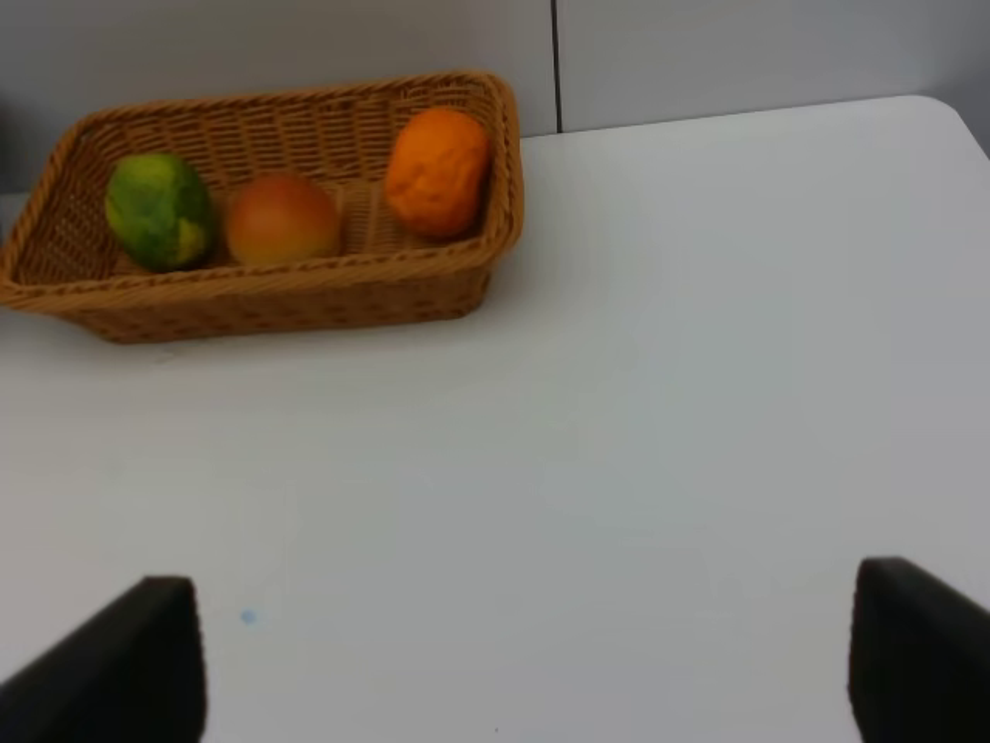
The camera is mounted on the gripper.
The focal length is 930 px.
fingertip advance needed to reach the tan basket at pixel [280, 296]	39.1 centimetres
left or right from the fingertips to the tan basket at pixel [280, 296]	Left
